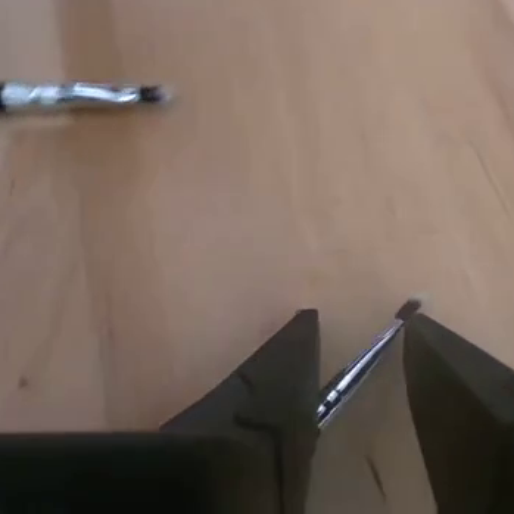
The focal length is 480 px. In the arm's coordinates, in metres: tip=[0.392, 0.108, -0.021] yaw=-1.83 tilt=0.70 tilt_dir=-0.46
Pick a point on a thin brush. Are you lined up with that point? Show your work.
Thin brush: pixel (367, 363)
Where the gripper would land if it went straight down: (365, 333)
Error right in the picture ≈ -0.001 m
Error up in the picture ≈ -0.007 m
Picture right, in the arm's axes = (cos(yaw), sin(yaw)) = (cos(-1.83), sin(-1.83)) = (-0.256, -0.967)
Picture up, in the arm's axes = (-sin(yaw), cos(yaw)) = (0.967, -0.256)
Move = error right · picture right + error up · picture up = -0.001 · (-0.256, -0.967) + (-0.007) · (0.967, -0.256) = (-0.007, 0.003) m
New position = tip + move = (0.392, 0.108) + (-0.007, 0.003) = (0.385, 0.111) m
Distance to move = √((-0.007)² + 0.003²) = 0.008 m
Lined up (within 0.02 m)? 0.008 < 0.02, so yes
